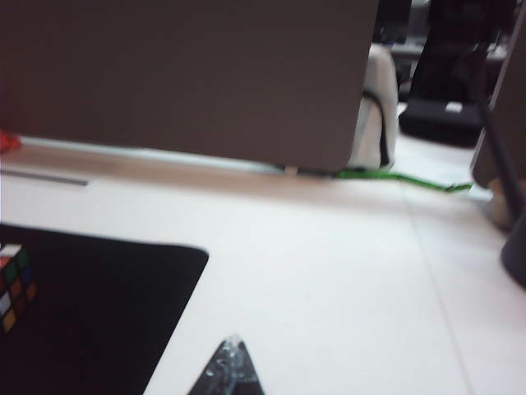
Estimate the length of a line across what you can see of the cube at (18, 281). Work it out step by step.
Physical size ≈ 6.9 cm
Edges: (18, 245), (18, 318)
Size in the image = 318 - 245 = 73 px
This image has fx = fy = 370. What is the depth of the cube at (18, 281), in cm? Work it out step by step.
Depth = focal length * physical size / size in the image = 370 * 6.9 / 73 = 35.0 cm
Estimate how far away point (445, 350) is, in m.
0.355
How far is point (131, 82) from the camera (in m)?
0.657
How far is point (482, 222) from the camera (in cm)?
58.3
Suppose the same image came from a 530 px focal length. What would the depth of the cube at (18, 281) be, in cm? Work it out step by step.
Depth = focal length * physical size / size in the image = 530 * 6.9 / 73 = 50.1 cm
